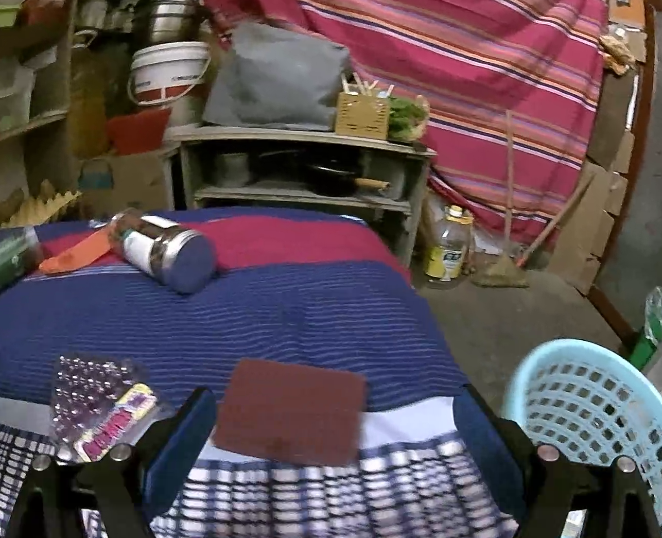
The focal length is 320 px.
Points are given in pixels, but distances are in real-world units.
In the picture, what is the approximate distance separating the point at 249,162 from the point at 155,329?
0.86 metres

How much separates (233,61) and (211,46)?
0.28 meters

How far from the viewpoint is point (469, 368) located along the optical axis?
0.90 metres

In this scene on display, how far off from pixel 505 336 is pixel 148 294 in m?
1.14

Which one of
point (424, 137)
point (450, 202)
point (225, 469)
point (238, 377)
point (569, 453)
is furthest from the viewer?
point (450, 202)

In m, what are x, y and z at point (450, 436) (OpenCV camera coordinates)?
(0.073, 0.101, 0.164)

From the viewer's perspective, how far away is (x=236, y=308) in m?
0.26

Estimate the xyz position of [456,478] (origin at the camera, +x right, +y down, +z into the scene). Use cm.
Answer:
(7.0, 11.4, 13.8)

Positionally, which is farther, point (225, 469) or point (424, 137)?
point (424, 137)

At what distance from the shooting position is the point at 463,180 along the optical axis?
128.8cm

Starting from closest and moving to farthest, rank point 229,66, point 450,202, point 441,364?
1. point 441,364
2. point 229,66
3. point 450,202

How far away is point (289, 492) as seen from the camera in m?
0.13

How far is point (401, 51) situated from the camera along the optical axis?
3.277 feet

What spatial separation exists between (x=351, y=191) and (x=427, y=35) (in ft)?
2.48

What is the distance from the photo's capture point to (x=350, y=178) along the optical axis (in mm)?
926

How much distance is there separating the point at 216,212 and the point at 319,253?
16.4 centimetres

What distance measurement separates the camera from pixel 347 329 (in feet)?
0.80

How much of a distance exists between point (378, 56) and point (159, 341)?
1.23m

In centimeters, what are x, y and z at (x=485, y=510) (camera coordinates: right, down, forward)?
(8.3, 12.5, 11.6)

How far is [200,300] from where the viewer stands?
0.871 feet

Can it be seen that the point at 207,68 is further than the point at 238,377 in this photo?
Yes

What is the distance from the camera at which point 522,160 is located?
4.038ft

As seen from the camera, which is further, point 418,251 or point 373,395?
point 418,251
